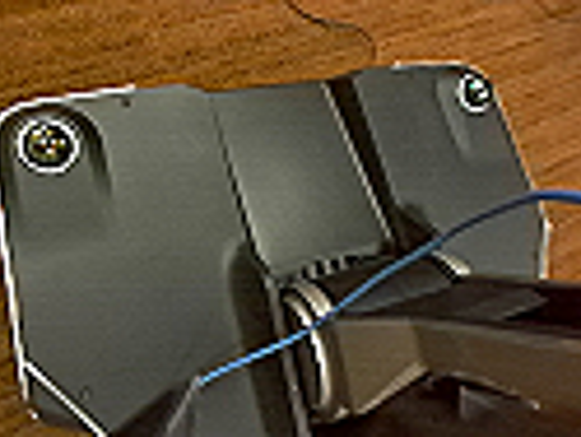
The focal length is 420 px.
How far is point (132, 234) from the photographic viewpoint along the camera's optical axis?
15.72 inches

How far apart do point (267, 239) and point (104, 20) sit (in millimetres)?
523

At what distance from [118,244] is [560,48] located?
1.23 m

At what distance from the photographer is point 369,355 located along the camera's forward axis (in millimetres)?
332

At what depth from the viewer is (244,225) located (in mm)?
437

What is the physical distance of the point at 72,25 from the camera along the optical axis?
683 millimetres

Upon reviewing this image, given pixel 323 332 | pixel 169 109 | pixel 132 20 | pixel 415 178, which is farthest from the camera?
pixel 132 20

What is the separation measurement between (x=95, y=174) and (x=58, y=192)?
0.04 metres

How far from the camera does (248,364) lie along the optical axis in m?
0.39

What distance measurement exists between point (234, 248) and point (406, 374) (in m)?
0.20

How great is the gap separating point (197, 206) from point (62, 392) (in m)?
0.21

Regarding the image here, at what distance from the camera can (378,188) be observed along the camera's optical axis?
1.745ft

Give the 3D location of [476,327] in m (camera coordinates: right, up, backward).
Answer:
(0.111, -0.066, -0.261)

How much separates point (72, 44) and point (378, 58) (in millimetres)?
596

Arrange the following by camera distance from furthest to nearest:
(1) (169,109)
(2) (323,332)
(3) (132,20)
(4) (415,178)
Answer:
(3) (132,20), (4) (415,178), (1) (169,109), (2) (323,332)

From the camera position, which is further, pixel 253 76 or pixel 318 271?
pixel 253 76

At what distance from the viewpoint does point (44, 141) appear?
0.39 meters

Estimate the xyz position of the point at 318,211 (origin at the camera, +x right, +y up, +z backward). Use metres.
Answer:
(0.032, 0.008, -0.504)

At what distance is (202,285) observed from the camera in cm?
40.4

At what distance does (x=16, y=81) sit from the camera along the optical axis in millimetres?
639

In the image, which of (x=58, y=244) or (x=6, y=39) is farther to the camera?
(x=6, y=39)

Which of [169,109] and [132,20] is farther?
[132,20]

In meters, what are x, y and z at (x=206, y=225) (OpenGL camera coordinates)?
(-0.085, -0.007, -0.421)
